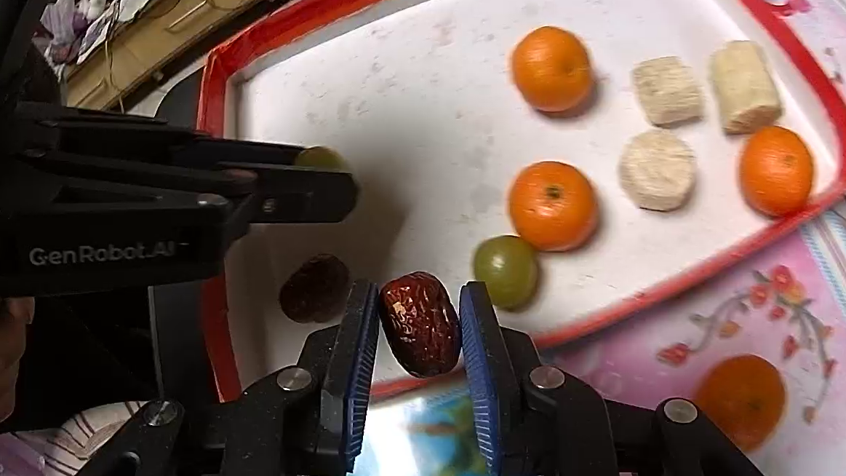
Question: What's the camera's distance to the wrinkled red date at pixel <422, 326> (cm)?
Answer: roughly 11.2 cm

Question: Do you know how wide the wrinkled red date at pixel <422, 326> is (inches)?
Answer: roughly 0.8 in

